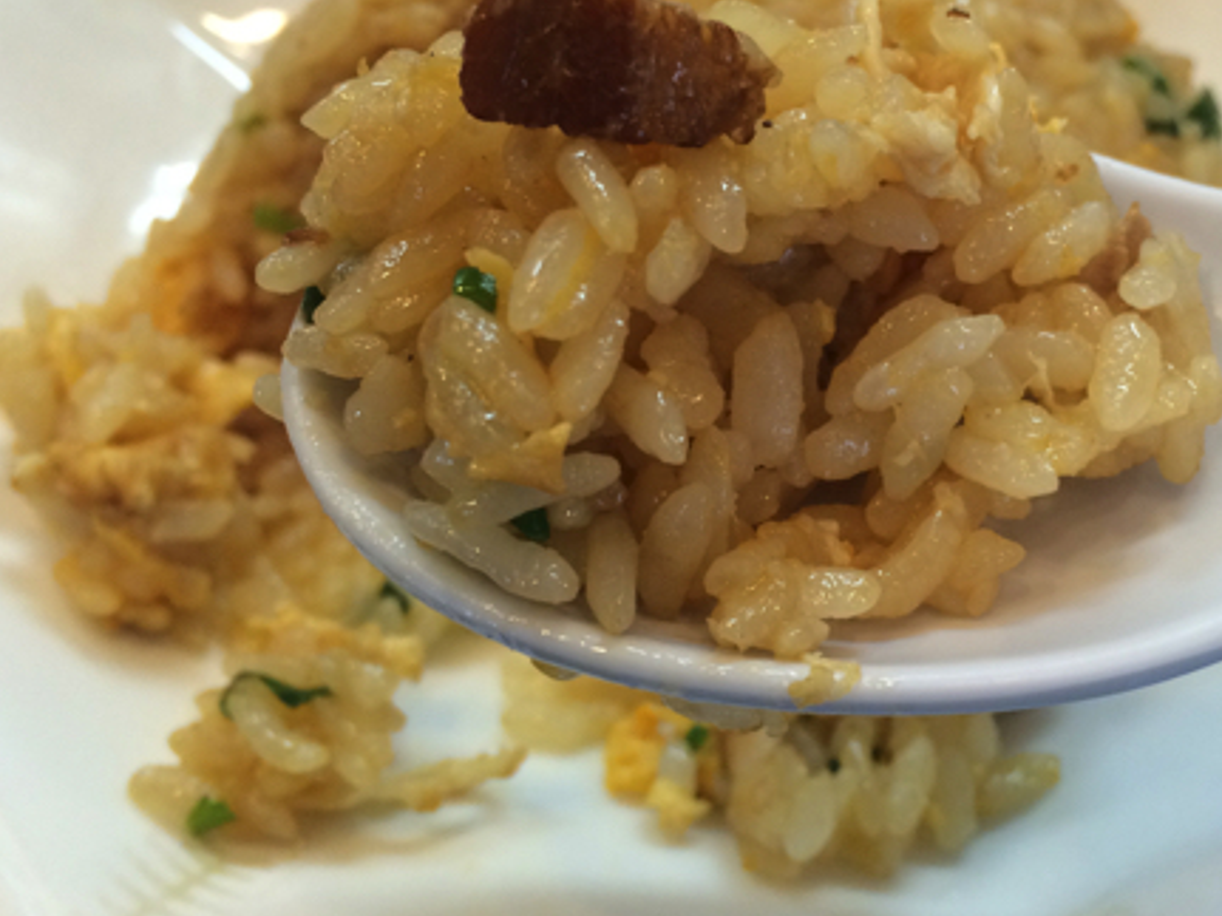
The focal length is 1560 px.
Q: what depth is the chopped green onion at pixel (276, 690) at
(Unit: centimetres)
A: It's roughly 12.6 cm from the lens.
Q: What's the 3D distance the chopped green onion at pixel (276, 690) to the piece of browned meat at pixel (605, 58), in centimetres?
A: approx 6.7 cm
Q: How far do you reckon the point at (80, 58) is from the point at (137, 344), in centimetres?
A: Roughly 3.9 cm.
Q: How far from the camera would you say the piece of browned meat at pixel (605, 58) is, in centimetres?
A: 8.4 cm, roughly.
